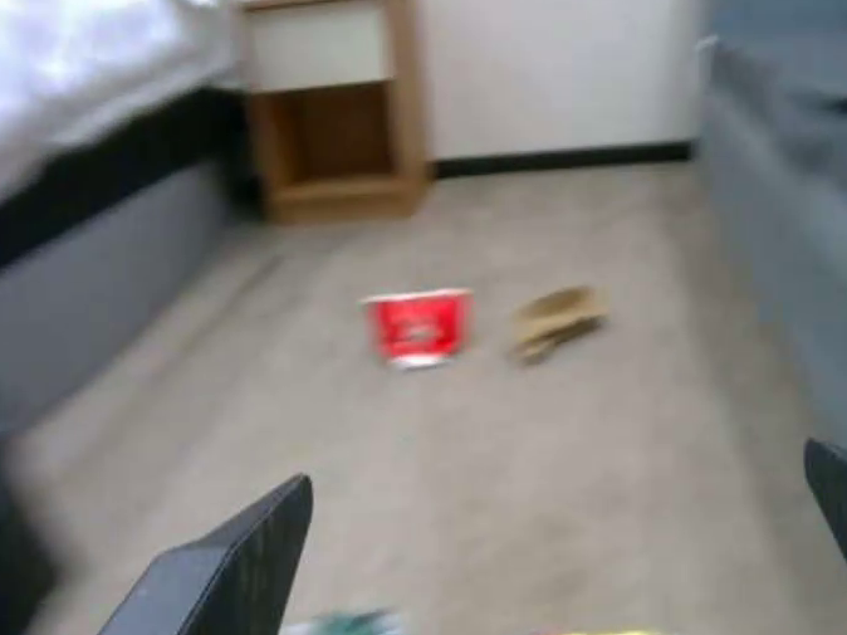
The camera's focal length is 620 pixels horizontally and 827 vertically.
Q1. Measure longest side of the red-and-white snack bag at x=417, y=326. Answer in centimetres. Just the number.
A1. 15.4

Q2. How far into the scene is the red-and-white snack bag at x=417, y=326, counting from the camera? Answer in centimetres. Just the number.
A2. 106.1

